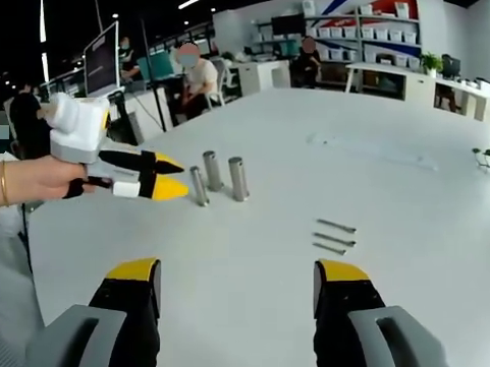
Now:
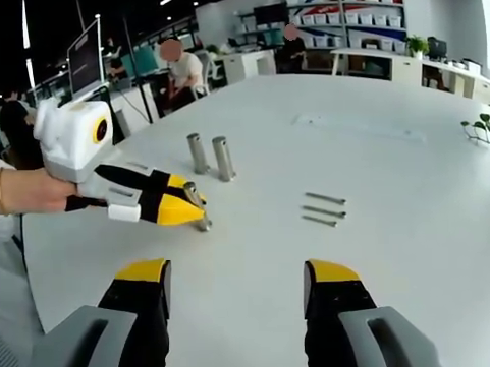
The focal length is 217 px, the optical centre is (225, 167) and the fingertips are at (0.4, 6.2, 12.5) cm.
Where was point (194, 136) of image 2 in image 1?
[209, 154]
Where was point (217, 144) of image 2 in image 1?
[233, 165]
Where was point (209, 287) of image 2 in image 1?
[216, 303]
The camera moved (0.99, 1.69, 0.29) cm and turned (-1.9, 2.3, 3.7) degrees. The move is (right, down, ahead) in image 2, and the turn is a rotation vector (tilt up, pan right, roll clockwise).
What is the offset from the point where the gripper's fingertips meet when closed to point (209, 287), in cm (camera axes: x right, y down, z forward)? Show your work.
Match in image 1: (216, 303)
Lens distortion: too large to triangulate
Depth ≈ 18.1 cm
Right of the camera ≈ -1.6 cm
Down from the camera ≈ 11.3 cm
Offset = (right, down, depth) - fingertips = (-1.6, 11.3, 18.1) - (0.4, 6.2, 12.5) = (-2.0, 5.1, 5.6) cm
Between the fingers? no
